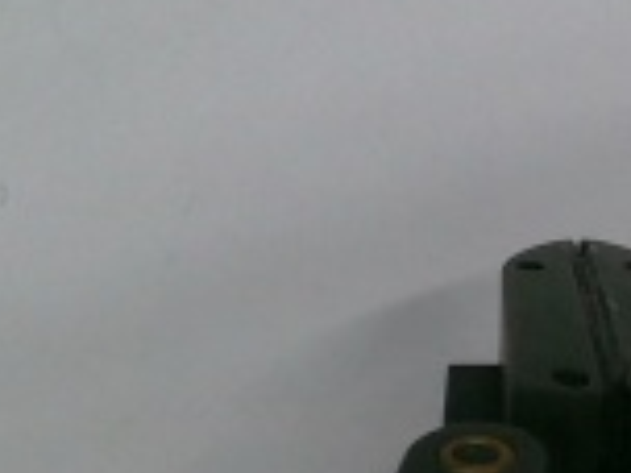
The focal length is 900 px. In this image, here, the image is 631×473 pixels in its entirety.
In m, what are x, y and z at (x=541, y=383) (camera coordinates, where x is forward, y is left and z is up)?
(0.078, -0.020, -0.013)

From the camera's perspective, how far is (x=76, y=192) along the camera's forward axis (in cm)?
14.5

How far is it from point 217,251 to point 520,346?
0.205 ft

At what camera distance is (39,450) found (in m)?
0.128

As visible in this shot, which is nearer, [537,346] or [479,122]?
[537,346]

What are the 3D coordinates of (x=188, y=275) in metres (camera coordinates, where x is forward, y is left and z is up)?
(0.136, 0.017, -0.006)

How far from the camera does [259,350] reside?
129 mm

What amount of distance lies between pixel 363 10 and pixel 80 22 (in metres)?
0.045

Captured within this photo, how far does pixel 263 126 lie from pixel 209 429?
0.156 feet

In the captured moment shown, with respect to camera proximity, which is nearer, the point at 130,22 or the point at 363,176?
the point at 363,176

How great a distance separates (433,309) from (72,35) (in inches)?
2.97

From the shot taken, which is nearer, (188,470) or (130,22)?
(188,470)

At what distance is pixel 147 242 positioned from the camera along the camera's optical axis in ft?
0.458

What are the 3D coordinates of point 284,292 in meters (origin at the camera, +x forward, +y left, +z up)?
(0.132, 0.004, -0.008)

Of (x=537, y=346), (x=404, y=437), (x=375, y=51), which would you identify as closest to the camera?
(x=537, y=346)

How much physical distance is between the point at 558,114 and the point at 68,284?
0.249 feet

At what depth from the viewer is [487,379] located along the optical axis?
89 mm

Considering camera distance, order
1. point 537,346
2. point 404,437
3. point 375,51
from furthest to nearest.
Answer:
point 375,51 → point 404,437 → point 537,346

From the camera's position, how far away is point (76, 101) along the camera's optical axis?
0.153m

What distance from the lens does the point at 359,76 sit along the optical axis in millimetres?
146

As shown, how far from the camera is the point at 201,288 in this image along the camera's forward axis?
0.442 feet

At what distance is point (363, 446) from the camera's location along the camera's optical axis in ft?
0.393

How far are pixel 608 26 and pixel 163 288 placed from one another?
0.261 ft
